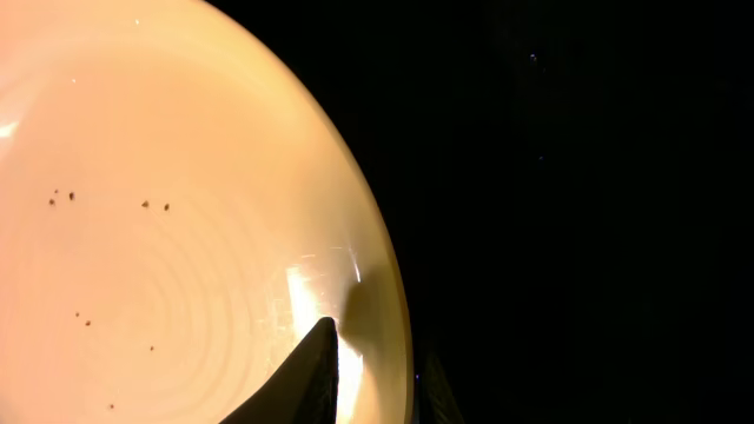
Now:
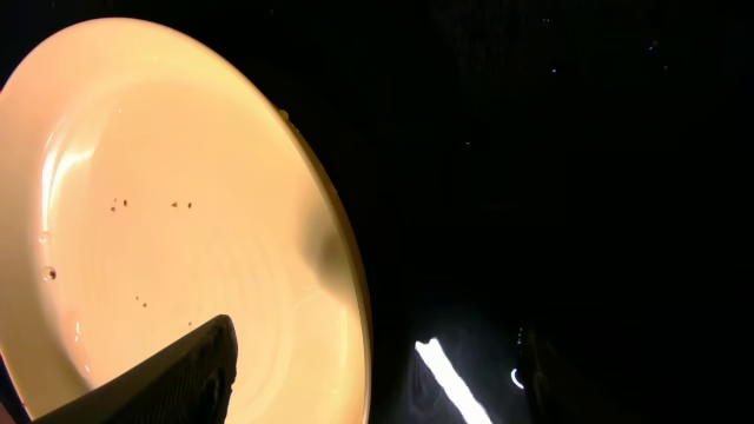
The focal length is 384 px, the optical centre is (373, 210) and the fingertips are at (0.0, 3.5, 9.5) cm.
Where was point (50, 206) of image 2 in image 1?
out of view
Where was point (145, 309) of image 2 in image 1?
[88, 328]
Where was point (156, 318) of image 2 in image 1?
[104, 341]
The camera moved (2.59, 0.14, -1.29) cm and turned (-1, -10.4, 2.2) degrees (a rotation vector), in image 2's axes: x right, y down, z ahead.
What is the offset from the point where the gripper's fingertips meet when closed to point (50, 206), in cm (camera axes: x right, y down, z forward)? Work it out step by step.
Match in image 1: out of view, so can't triangulate
Depth ≈ 15.7 cm
Right of the camera ≈ -13.4 cm
Down from the camera ≈ -0.2 cm
From the fingertips = (right, down, depth) - fingertips = (-13.4, -0.2, 15.7) - (0.0, 3.5, 9.5) = (-13.4, -3.7, 6.2) cm
If I closed now, would that point be between the fingertips? no
